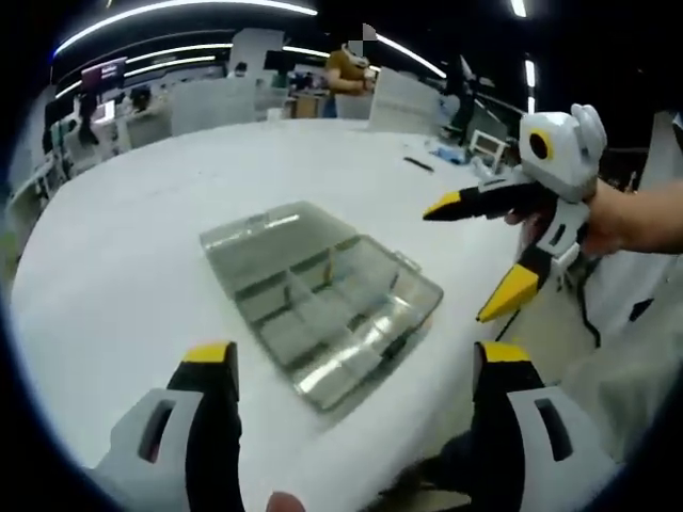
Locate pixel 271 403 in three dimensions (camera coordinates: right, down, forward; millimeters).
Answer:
(-65, 127, 144)

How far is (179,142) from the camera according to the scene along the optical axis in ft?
2.023

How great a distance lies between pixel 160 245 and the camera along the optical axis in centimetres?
24.0

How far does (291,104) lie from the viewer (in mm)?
3421

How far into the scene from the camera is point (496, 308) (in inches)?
4.69

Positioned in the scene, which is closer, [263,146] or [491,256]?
[491,256]

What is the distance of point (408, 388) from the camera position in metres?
0.174

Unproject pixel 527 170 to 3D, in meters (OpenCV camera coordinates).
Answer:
(0.171, -0.075, 0.162)

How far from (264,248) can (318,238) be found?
0.074 meters

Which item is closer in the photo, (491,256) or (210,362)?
(210,362)

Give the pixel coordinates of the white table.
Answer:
(129, 244)

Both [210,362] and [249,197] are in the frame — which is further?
[249,197]

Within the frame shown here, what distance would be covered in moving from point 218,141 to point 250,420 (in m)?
0.817

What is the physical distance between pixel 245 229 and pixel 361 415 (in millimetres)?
250

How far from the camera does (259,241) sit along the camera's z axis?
275 mm

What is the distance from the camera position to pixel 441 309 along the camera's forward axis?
0.255m

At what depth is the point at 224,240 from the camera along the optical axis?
252 mm

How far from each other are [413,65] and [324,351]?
5.430 m
